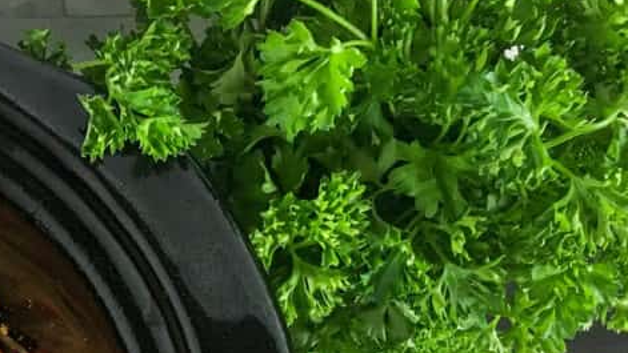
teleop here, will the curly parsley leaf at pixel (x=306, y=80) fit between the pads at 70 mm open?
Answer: Yes
